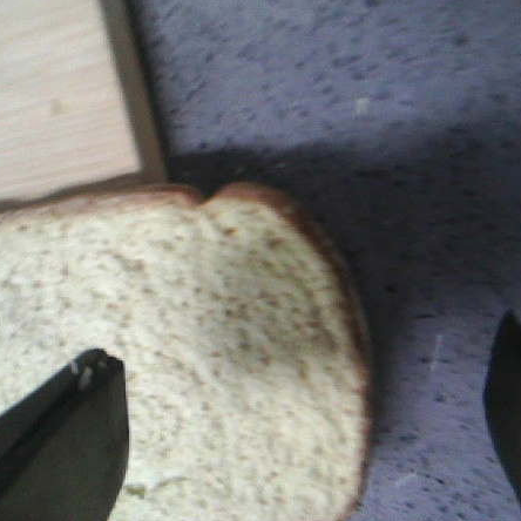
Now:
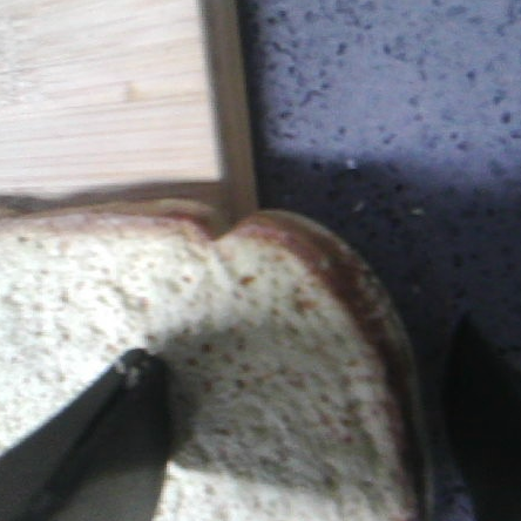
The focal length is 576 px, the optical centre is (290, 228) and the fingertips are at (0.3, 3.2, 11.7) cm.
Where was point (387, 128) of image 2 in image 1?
[250, 109]
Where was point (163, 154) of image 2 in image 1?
[88, 151]
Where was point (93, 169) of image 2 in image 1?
[29, 173]
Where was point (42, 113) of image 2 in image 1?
out of view
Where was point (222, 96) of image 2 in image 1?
[132, 100]
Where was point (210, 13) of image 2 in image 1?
[115, 42]
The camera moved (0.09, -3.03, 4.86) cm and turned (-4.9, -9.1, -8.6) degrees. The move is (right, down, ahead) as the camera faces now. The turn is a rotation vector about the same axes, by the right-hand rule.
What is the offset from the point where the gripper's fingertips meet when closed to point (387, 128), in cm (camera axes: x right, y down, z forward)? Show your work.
Match in image 1: (250, 109)
Lens distortion: small
With the camera's turn undone = (250, 109) rotated by (4.9, 9.1, 8.6) degrees = (364, 58)
Parallax in y = 58 - 128 = -70 px
Pixels from centre = 58 - 228 = -170 px
Depth = (focal length * move down - pixels from centre * move ahead) / parallax = (576 * (-3.03) - (-170) * 4.86) / (-70) = (-1745.28 - (-826.2)) / (-70) = -919.08 / (-70) = 13.1 cm
Right of the camera = (x - centre x) * depth / focal length = (387 - 290) * 13.1 / 576 = 2.2 cm
Down from the camera = (y - centre y) * depth / focal length = (128 - 228) * 13.1 / 576 = -2.3 cm
From the fingertips = (right, down, depth) - fingertips = (2.2, -2.3, 13.1) - (0.3, 3.2, 11.7) = (1.9, -5.5, 1.4) cm
Would the fingertips close on that exact spot? no
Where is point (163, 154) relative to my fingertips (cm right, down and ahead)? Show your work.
Match in image 1: (88, 151)
Lens distortion: small
With the camera's turn undone = (88, 151) rotated by (4.9, 9.1, 8.6) degrees = (200, 82)
Parallax in y = 82 - 154 = -72 px
Pixels from centre = 82 - 228 = -146 px
Depth = (focal length * move down - pixels from centre * move ahead) / parallax = (576 * (-3.03) - (-146) * 4.86) / (-72) = (-1745.28 - (-709.56)) / (-72) = -1035.72 / (-72) = 14.4 cm
Right of the camera = (x - centre x) * depth / focal length = (163 - 290) * 14.4 / 576 = -3.2 cm
Down from the camera = (y - centre y) * depth / focal length = (154 - 228) * 14.4 / 576 = -1.9 cm
From the fingertips = (right, down, depth) - fingertips = (-3.2, -1.9, 14.4) - (0.3, 3.2, 11.7) = (-3.5, -5.1, 2.7) cm
Would the fingertips close on that exact spot? no
